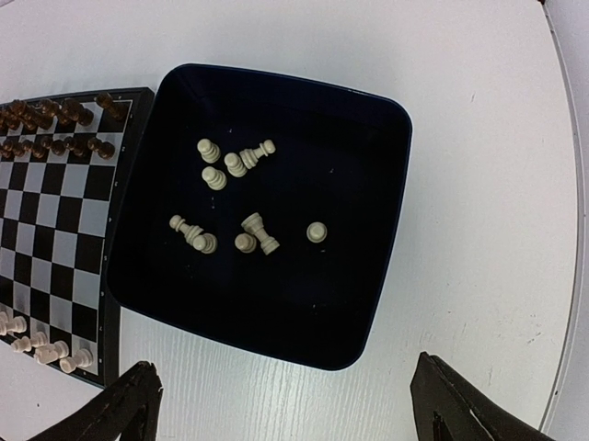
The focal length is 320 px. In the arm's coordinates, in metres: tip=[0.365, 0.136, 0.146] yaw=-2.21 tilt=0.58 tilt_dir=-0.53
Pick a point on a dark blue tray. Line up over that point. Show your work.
Dark blue tray: at (368, 229)
Going straight down, the gripper lands at: (299, 310)
Error right in the picture: about 0.055 m
Error up in the picture: about 0.062 m
Picture right, in the arm's axes = (cos(yaw), sin(yaw)) = (cos(-2.21), sin(-2.21)) = (-0.597, -0.803)
Picture up, in the arm's axes = (-sin(yaw), cos(yaw)) = (0.803, -0.597)
Move = error right * picture right + error up * picture up = 0.055 * (-0.597, -0.803) + 0.062 * (0.803, -0.597) = (0.017, -0.081) m
New position = tip + move = (0.365, 0.136) + (0.017, -0.081) = (0.382, 0.055) m
Length of the move = sqrt(0.017^2 + (-0.081)^2) = 0.083 m
Lined up already (within 0.02 m)? 0.083 >= 0.02, so no
